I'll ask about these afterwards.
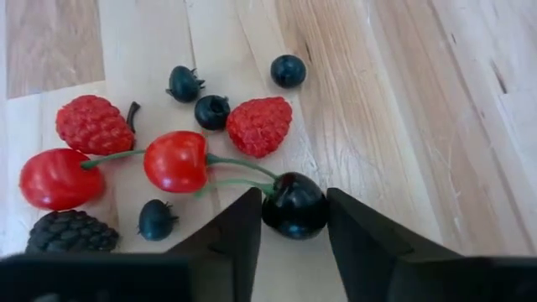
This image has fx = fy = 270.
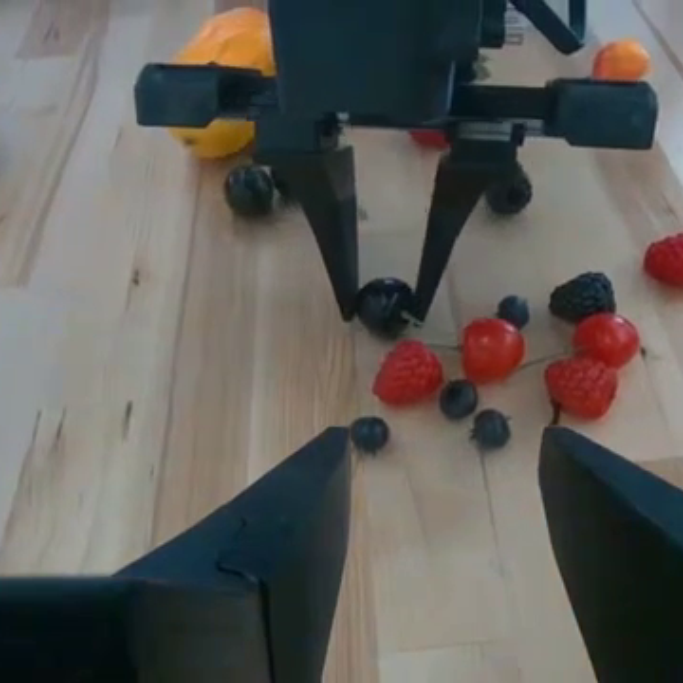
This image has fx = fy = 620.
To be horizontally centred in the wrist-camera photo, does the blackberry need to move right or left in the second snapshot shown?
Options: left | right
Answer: left
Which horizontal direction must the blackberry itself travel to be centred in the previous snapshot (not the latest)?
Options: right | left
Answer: right
